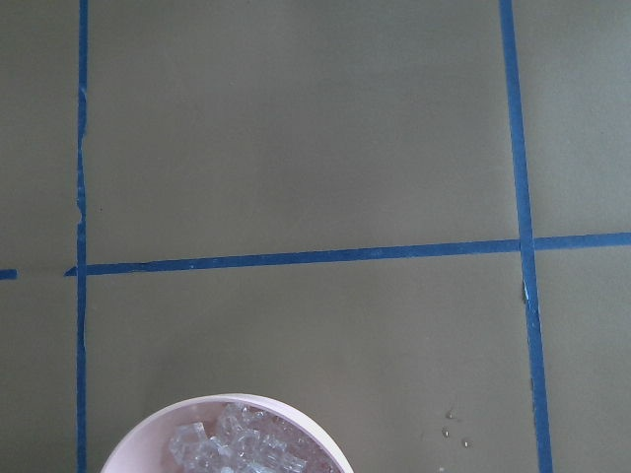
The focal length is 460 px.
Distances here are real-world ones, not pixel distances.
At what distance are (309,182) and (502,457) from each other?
0.904 ft

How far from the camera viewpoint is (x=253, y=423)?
1.178 ft

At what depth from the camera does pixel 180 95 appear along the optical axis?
43.6cm

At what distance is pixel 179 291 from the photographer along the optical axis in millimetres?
420

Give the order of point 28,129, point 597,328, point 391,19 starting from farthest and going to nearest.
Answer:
point 28,129
point 391,19
point 597,328

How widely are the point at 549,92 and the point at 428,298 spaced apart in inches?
7.80

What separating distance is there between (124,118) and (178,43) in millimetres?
90

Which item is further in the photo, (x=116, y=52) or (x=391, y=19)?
(x=116, y=52)

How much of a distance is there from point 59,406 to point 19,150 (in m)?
0.258

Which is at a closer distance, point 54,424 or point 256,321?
point 256,321

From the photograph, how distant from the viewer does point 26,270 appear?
1.475 feet

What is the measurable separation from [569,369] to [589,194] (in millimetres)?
140

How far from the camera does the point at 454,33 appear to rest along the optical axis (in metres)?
0.394

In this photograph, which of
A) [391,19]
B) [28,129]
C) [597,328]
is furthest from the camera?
[28,129]

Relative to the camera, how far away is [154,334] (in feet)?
1.382

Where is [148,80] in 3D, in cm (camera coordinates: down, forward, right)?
(-15.1, 44.3, -16.4)

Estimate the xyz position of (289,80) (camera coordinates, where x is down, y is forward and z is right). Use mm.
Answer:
(-142, 417, -25)

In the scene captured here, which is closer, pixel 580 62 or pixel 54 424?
pixel 580 62

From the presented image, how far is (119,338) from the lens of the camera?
1.401ft

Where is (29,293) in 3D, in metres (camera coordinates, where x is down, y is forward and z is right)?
(0.057, 0.447, -0.283)

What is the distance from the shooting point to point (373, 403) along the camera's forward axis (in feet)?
1.253

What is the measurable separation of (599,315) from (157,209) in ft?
1.280

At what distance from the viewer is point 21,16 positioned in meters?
0.476
